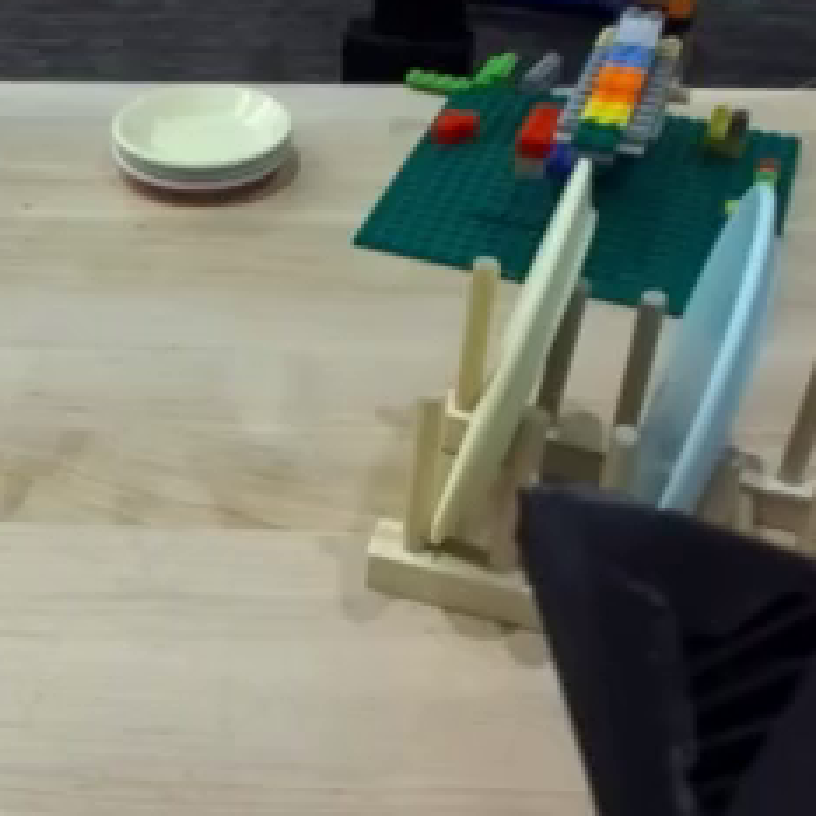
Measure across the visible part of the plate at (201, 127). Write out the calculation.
Actual size ≈ 7.8 cm
Edge pixels: (113, 129), (288, 129)
Size in pixels = 288 - 113 = 175 px
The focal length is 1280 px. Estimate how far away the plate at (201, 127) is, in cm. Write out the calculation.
Depth = focal length × actual size / size in pixels = 1280 × 7.8 / 175 = 57.1 cm
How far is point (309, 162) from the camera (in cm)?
58.1
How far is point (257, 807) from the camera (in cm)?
32.7
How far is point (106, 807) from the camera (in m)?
0.33
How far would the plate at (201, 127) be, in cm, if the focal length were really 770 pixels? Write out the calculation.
Depth = focal length × actual size / size in pixels = 770 × 7.8 / 175 = 34.3 cm
